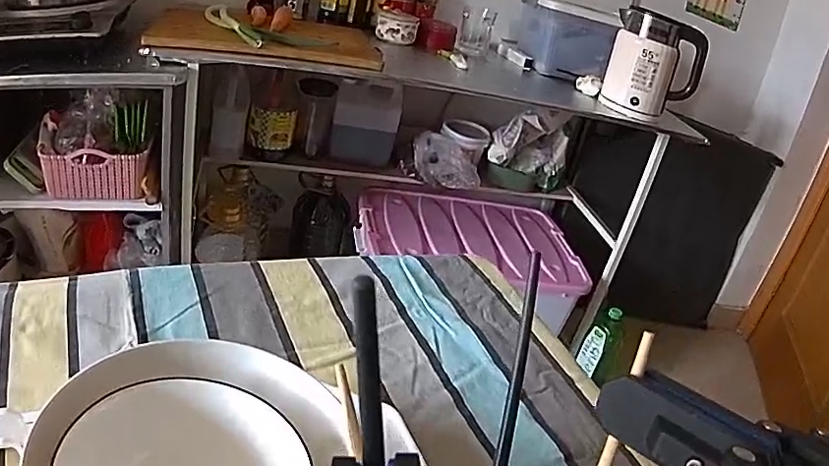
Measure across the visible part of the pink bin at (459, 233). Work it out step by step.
True span ~ 54.8 cm
Opposite edges: (362, 194), (589, 288)
Span in the image = sqrt((589 - 362)**2 + (288 - 194)**2) = 246 px
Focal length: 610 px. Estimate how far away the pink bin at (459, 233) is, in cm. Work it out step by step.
Distance = focal length * true span / span in the image = 610 * 54.8 / 246 = 135.9 cm
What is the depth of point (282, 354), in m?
0.393
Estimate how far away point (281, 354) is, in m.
0.393
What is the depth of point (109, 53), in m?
0.914
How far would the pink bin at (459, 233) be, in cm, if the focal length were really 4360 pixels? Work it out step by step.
Distance = focal length * true span / span in the image = 4360 * 54.8 / 246 = 971.3 cm
